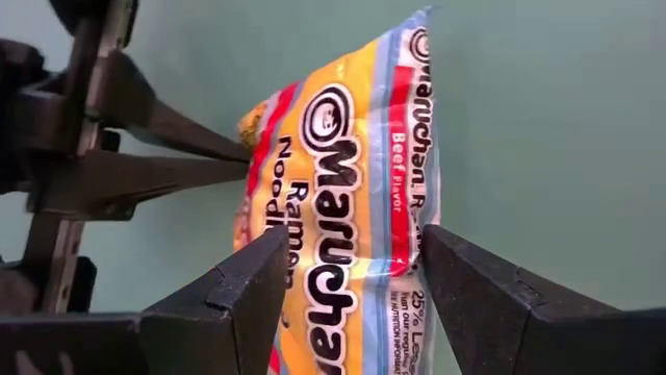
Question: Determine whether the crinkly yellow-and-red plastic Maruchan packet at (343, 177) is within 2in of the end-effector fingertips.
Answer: Yes

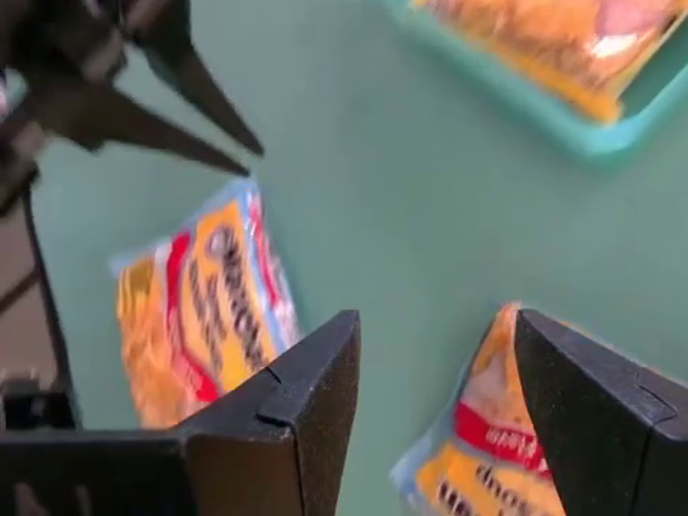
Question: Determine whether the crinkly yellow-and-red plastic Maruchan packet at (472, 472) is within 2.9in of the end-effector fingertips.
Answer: No

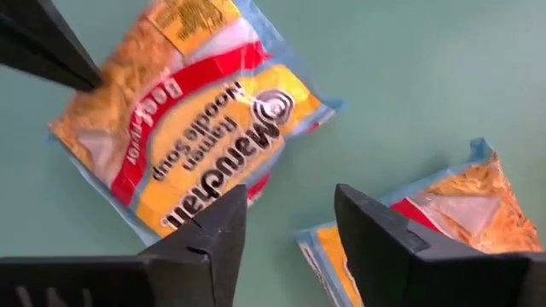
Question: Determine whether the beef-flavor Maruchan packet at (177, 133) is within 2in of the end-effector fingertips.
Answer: No

